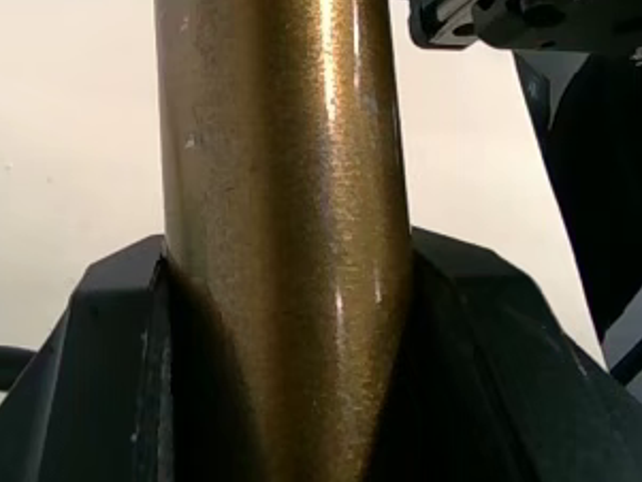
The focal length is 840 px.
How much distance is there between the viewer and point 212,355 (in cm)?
7.5

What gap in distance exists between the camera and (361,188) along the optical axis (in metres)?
0.077

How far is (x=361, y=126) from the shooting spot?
7.9 cm

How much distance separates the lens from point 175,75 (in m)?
0.080

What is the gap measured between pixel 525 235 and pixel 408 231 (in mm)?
292

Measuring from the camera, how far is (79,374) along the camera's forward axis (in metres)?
0.066

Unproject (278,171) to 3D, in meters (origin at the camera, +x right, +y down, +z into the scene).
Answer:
(-0.004, -0.006, 0.075)

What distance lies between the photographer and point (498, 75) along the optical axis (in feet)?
1.720

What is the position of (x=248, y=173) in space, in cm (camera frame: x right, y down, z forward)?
(-0.6, -0.6, 7.5)

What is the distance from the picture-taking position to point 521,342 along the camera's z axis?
7.0 cm

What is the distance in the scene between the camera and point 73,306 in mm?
74

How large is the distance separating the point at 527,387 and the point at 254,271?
0.024 m

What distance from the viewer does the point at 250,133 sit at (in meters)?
0.076

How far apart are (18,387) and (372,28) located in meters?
0.046

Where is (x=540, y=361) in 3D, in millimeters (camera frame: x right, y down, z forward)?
(17, 9, 68)

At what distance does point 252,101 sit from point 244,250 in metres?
0.014
